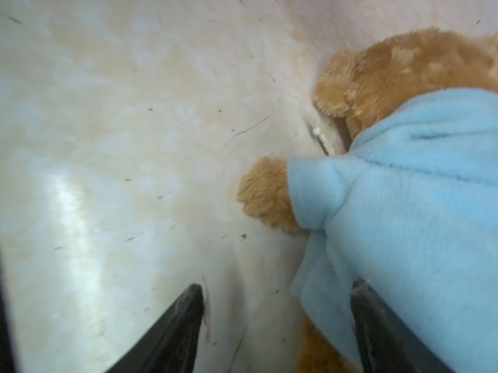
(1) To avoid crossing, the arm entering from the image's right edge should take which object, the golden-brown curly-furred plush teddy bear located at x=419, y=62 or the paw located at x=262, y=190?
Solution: the golden-brown curly-furred plush teddy bear
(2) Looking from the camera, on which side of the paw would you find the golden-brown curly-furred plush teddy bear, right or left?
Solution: right
